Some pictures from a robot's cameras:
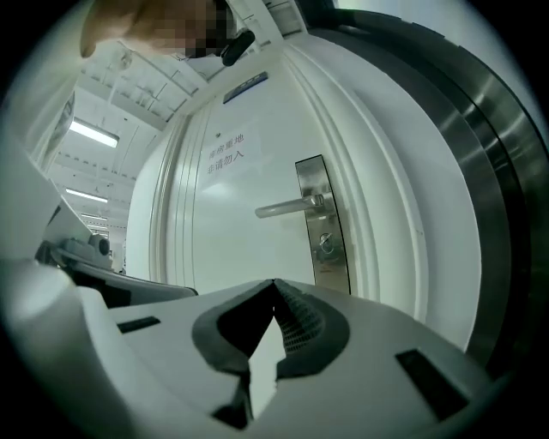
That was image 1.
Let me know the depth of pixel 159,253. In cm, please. 53.1
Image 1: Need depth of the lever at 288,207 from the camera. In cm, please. 23.5
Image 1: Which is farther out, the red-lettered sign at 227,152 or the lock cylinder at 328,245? red-lettered sign
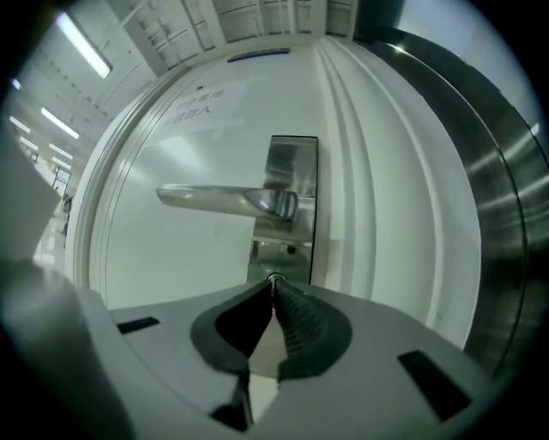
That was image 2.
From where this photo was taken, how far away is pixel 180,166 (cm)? 19.7
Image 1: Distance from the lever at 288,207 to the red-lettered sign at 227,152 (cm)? 37.2
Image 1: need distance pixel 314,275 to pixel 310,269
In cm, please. 1.5
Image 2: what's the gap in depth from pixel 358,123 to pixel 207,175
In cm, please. 5.3
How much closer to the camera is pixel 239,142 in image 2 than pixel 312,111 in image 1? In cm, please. 11.1
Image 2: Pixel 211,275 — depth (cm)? 14.2
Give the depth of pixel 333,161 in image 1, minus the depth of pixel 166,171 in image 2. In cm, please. 5.4
